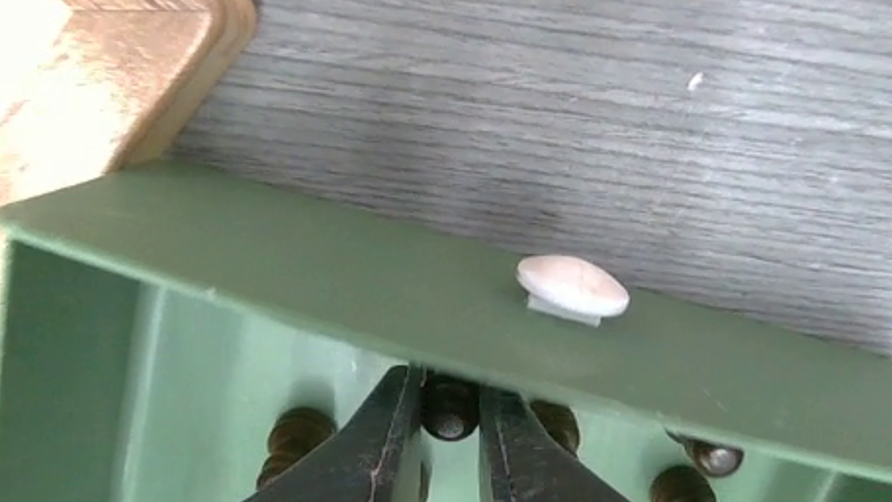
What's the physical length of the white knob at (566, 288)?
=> approximately 2.0cm
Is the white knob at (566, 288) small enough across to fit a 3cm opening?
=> yes
